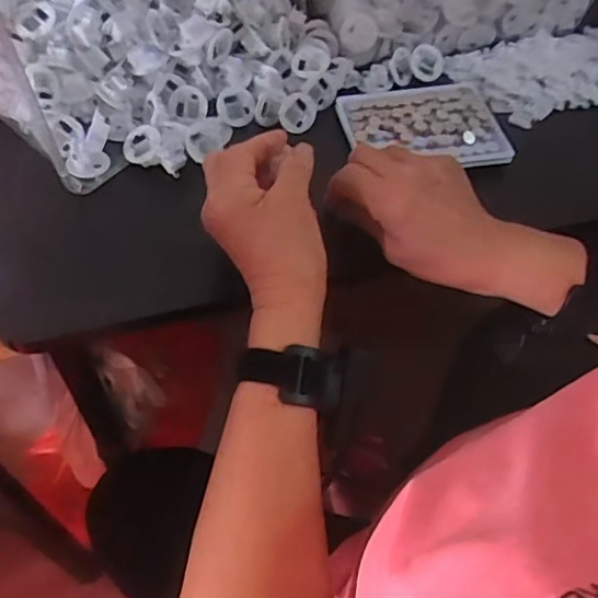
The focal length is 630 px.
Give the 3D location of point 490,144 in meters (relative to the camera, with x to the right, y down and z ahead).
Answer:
(0.164, -0.133, 0.538)

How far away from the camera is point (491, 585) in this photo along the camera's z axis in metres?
0.21

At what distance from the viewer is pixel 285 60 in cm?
56.7

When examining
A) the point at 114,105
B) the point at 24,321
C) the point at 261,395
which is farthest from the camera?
the point at 114,105

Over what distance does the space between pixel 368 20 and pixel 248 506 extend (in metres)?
0.45

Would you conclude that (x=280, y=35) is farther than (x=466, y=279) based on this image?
Yes

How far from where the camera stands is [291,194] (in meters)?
0.40

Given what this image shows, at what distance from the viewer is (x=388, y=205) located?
42.6 cm

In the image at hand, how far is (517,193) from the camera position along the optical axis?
0.59 m

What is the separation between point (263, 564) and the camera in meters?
0.33

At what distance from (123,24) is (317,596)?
44.8 cm

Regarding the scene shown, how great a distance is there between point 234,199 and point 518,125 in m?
0.32

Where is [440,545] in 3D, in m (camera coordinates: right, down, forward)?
(0.058, 0.102, 0.259)

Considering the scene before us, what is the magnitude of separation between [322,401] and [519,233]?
7.05 inches

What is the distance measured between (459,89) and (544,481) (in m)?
0.41

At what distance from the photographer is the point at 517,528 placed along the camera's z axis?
23.6 cm

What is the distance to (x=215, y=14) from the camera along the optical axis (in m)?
0.54

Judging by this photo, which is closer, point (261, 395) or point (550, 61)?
point (261, 395)

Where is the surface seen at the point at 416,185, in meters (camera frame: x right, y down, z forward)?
(0.080, -0.077, 0.429)

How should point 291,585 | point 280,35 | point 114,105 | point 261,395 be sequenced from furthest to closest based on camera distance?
point 280,35 > point 114,105 > point 261,395 > point 291,585

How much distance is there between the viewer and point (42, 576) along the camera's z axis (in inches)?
41.15

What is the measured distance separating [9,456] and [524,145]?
98.8cm

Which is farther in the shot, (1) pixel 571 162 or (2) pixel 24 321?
(1) pixel 571 162
